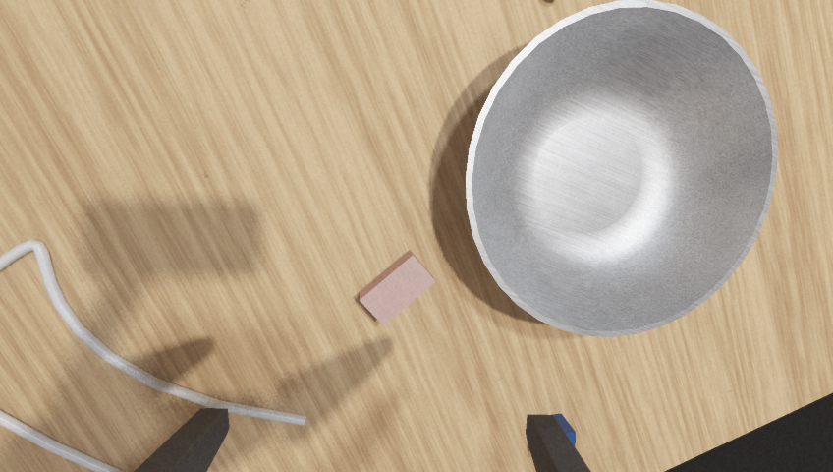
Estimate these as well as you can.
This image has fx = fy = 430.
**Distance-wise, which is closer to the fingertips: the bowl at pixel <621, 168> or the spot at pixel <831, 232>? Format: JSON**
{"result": "bowl"}

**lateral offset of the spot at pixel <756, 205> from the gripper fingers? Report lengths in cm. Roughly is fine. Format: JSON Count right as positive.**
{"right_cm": 18}

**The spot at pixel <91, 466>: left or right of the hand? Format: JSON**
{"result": "left"}

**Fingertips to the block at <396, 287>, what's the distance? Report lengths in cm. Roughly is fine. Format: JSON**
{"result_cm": 10}

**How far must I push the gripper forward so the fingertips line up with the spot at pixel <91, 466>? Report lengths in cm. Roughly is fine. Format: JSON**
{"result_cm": 9}

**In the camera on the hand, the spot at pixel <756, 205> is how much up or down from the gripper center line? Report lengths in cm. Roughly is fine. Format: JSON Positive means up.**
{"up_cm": 5}

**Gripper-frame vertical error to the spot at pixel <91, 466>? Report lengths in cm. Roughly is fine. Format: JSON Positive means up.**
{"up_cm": -9}

